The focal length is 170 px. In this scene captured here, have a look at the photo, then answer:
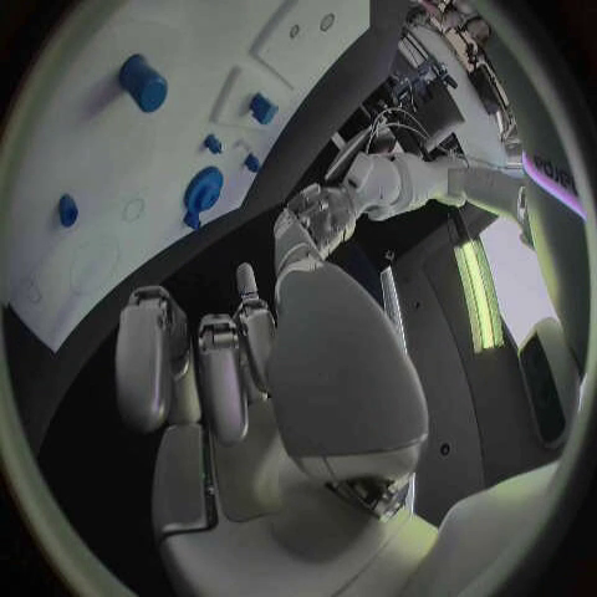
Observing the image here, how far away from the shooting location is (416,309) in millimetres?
1907

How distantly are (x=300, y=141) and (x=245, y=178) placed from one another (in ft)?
0.56

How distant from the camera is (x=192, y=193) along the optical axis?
17.4 centimetres

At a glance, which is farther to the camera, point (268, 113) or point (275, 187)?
point (275, 187)

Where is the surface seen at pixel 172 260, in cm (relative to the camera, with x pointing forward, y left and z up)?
(26.5, 22.9, 5.7)

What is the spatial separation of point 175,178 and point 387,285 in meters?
2.87

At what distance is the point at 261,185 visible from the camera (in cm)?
39.5

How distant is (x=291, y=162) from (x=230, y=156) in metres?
0.28

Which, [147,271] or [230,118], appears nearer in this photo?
[230,118]

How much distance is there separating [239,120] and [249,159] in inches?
3.70

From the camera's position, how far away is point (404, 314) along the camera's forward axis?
202.8 cm

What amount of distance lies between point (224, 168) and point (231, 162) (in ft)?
0.05

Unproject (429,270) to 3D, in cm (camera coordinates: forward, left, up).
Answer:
(190.1, -192.1, 31.1)

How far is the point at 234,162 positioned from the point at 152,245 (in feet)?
0.51

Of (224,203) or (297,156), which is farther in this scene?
(297,156)

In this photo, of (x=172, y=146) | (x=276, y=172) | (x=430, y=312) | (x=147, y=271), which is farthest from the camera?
(x=430, y=312)

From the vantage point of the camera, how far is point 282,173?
446mm

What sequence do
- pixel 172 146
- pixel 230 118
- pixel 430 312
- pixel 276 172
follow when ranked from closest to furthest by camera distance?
1. pixel 172 146
2. pixel 230 118
3. pixel 276 172
4. pixel 430 312

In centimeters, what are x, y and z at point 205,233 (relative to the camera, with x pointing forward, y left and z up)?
(32.2, 18.8, 11.1)

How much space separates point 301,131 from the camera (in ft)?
1.00

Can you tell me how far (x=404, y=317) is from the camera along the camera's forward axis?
200.2cm

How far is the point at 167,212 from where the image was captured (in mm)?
166

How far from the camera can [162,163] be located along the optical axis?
0.11 m
